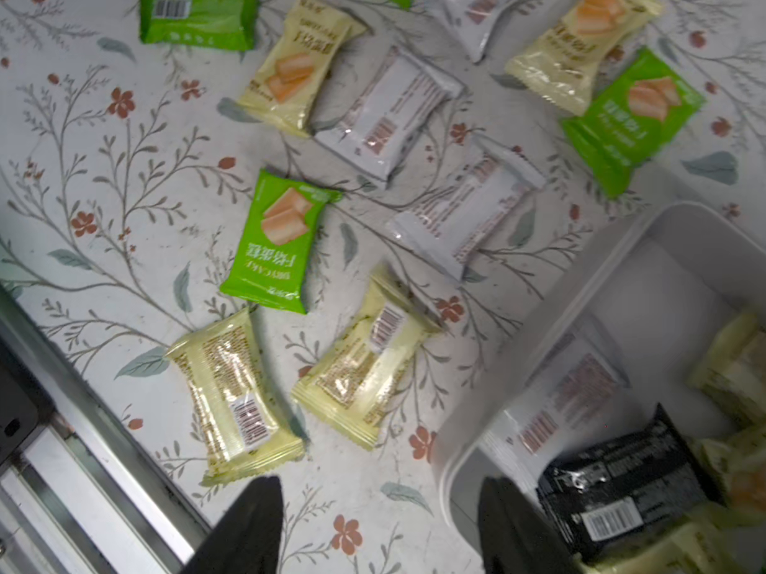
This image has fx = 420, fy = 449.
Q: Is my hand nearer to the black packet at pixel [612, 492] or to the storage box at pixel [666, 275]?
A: The black packet is the nearer one.
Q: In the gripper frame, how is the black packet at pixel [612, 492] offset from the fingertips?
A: The fingertips will meet the black packet at pixel [612, 492] after a gripper-frame move of 11.6 cm right, 10.8 cm down and 8.1 cm forward.
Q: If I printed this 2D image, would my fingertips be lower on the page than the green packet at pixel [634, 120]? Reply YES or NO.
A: YES.
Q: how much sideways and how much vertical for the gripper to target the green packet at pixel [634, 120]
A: It needs 14.7 cm right and 4.7 cm up.
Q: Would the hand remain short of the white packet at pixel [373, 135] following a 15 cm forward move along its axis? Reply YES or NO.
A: YES
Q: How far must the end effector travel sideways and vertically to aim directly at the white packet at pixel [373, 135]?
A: Needs 1.0 cm left and 3.8 cm up to point at the white packet at pixel [373, 135].
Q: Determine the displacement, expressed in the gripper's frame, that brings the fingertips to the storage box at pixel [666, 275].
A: In the gripper's own frame, the offset from the fingertips to the storage box at pixel [666, 275] is 16.6 cm right, 3.0 cm down and 15.7 cm forward.
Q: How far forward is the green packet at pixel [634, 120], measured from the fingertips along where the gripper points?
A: Approximately 19.8 cm.
